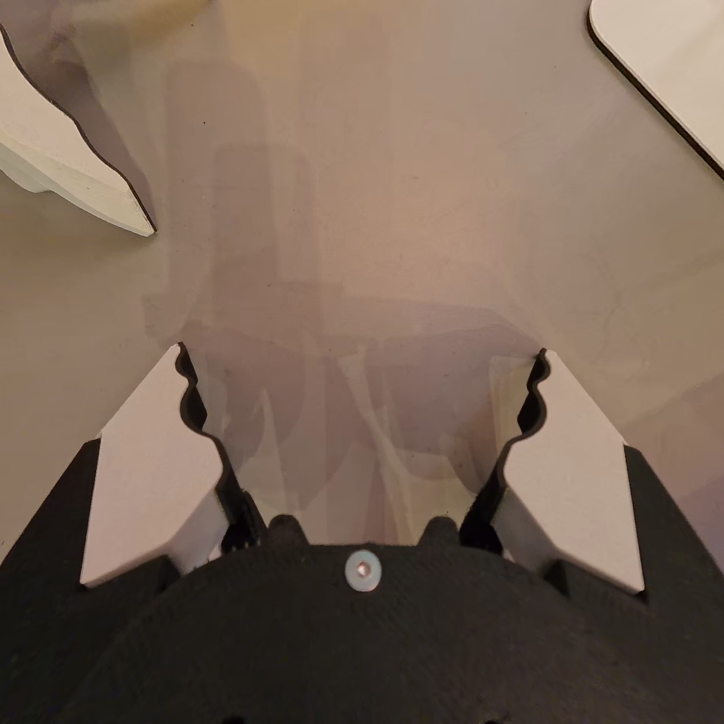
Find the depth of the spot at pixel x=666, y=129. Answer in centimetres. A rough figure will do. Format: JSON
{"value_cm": 16}
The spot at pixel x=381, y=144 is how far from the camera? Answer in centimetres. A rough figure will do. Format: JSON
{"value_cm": 16}
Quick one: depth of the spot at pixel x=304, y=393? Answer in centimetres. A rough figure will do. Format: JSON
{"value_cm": 14}
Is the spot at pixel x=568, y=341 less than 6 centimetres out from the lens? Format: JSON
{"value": false}
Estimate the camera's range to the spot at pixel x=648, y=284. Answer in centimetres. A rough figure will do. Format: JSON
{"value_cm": 15}
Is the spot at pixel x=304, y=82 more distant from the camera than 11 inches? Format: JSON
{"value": false}
